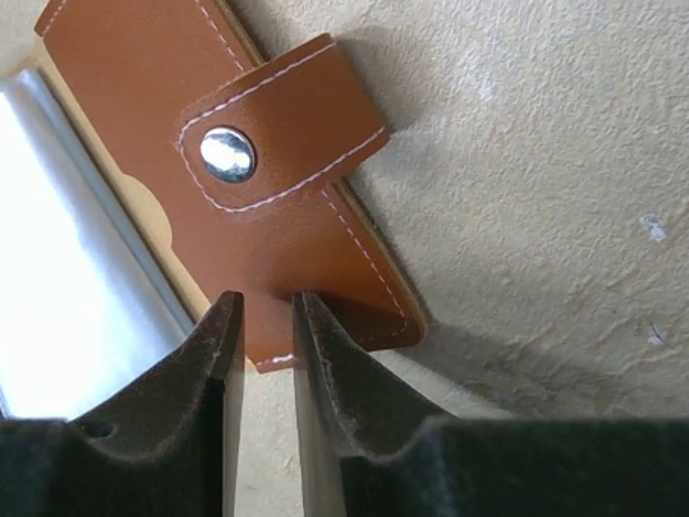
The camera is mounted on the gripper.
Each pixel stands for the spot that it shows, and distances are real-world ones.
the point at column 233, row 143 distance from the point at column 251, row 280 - 4.9 centimetres
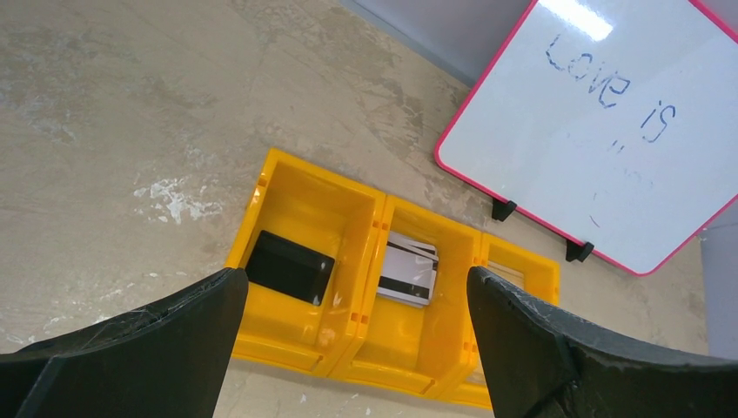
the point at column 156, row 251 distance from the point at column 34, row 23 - 24.4 centimetres
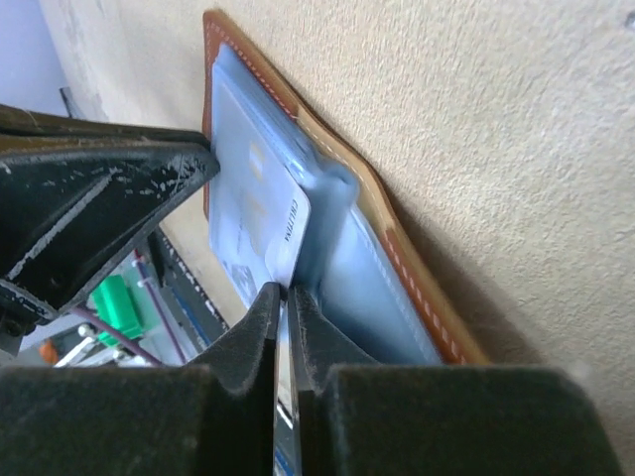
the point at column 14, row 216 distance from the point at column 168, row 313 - 37.4 centimetres
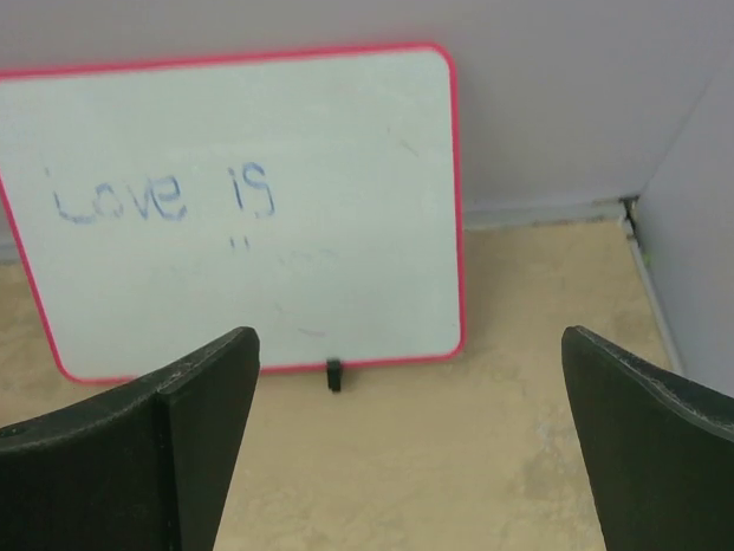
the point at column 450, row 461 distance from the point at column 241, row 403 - 40.8 centimetres
